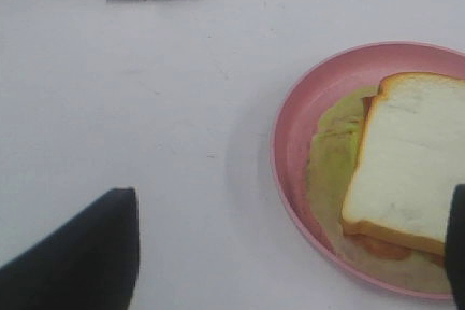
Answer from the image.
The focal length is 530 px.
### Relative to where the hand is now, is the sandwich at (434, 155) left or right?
right

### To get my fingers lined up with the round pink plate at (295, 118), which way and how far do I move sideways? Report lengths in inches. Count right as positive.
0.3

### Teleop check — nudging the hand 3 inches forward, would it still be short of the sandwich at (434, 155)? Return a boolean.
True

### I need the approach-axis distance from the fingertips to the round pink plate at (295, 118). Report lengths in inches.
11.0

